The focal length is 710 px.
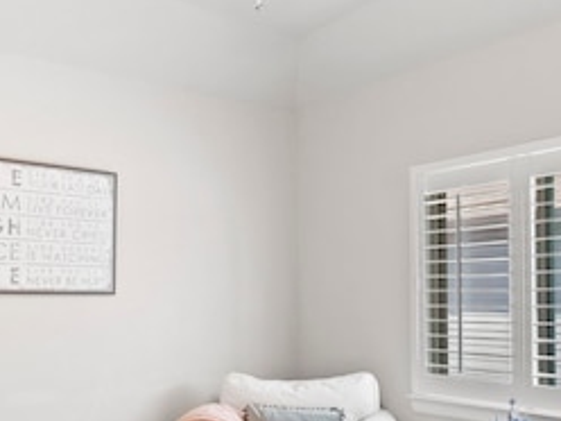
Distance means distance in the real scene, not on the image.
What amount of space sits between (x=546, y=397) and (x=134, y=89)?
8.19ft

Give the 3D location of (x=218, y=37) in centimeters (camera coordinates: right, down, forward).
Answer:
(-34, -89, 385)

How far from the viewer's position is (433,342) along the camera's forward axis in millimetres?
3612

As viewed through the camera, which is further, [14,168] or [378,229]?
[378,229]

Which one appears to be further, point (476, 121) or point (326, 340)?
point (326, 340)

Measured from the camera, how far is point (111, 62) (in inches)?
142

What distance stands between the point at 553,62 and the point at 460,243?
90cm

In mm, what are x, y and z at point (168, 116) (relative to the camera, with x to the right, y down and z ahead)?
(-614, -495, 3894)

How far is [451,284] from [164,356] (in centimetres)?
153

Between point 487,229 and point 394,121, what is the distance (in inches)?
31.9

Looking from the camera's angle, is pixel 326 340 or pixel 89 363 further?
pixel 326 340

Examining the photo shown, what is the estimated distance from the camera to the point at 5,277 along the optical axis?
10.4 feet

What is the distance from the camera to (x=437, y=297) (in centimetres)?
363

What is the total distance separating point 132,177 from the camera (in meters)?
3.70

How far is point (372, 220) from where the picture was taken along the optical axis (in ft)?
13.0

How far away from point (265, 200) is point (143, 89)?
979 mm

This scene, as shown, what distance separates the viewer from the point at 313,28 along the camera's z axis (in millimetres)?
4038

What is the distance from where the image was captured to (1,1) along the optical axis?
123 inches

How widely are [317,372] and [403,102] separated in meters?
1.60

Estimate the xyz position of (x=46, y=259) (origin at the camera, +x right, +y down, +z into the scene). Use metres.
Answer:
(-1.12, 0.24, 3.32)

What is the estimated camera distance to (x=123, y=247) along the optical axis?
363 cm
